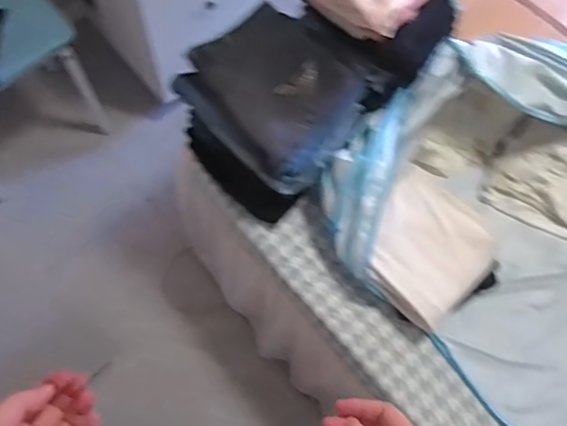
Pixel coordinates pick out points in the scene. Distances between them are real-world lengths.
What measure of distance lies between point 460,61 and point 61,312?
114.1 cm

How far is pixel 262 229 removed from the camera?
1.092m

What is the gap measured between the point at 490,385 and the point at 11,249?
1140 mm

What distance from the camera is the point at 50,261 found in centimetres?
137.7

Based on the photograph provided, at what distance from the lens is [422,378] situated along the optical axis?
0.977m

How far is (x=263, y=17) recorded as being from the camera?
1022 mm

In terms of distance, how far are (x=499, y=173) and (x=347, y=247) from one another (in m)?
0.386

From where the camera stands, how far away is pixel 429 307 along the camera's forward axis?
1017 millimetres

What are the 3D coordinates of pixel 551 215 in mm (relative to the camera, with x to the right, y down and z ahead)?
(550, 9, 1102)

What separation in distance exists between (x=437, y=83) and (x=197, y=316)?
89.0 cm

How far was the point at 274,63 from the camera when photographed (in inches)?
39.27

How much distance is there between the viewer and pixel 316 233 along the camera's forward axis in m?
1.100

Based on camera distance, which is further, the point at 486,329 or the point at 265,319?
the point at 265,319

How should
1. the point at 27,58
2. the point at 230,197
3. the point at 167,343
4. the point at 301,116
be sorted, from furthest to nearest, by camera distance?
1. the point at 167,343
2. the point at 27,58
3. the point at 230,197
4. the point at 301,116

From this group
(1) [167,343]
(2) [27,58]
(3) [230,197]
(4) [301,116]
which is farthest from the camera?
(1) [167,343]

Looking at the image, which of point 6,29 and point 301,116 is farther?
point 6,29

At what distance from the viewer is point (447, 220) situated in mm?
1034

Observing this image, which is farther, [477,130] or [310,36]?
[477,130]

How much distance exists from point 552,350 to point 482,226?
28.5 centimetres

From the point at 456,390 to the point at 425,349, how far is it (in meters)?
0.091

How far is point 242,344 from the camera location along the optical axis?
1.486 m

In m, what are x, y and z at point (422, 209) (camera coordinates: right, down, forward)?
(0.272, -0.002, 1.043)

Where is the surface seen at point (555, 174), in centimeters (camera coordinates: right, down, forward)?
(54.9, -7.3, 108.9)
